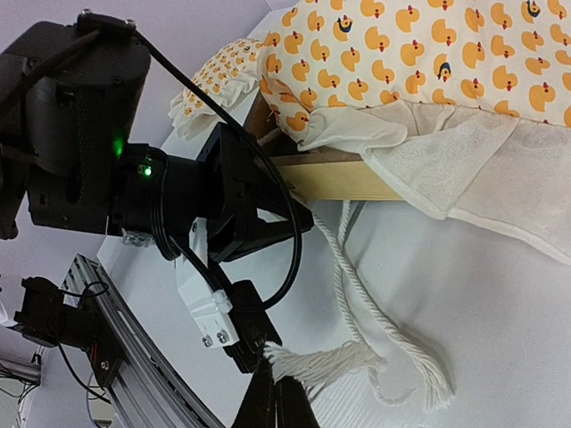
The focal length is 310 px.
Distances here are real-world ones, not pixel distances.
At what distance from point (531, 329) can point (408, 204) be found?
0.499 feet

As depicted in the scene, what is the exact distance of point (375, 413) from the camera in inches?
7.60

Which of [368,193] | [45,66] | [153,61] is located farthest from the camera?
[153,61]

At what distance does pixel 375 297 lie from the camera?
0.240m

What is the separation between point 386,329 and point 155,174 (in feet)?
0.651

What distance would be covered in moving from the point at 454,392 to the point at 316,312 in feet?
0.449

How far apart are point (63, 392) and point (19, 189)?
50.3cm

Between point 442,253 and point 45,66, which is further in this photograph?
point 442,253

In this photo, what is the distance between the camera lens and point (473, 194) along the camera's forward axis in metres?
0.154

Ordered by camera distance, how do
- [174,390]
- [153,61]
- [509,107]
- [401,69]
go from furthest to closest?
1. [153,61]
2. [174,390]
3. [401,69]
4. [509,107]

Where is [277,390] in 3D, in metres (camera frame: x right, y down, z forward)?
(-0.001, 0.048, 0.075)

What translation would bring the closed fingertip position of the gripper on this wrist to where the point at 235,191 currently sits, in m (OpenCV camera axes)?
(-0.023, -0.065, 0.071)

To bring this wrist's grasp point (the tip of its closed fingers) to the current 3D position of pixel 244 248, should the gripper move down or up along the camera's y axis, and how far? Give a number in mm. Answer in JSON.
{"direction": "up", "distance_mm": 31}

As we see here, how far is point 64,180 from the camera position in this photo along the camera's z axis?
134 mm

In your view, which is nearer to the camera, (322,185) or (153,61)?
(322,185)

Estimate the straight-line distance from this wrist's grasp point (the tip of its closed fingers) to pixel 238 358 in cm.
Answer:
7.7

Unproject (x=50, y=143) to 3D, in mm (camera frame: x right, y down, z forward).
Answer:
(-100, -31, 106)

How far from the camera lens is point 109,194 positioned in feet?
0.484

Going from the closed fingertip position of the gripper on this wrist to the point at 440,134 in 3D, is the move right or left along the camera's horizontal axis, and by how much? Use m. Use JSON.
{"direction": "right", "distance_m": 0.094}

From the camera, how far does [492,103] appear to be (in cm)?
13.8

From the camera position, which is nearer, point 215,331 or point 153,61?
point 215,331

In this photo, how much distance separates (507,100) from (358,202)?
17.5 centimetres

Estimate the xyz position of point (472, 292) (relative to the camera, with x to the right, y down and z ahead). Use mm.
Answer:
(147, 59, 197)

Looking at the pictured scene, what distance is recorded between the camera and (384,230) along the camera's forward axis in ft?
0.859

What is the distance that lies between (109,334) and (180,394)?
6.33 inches

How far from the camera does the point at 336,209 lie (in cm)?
29.8

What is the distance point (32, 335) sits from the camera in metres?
0.294
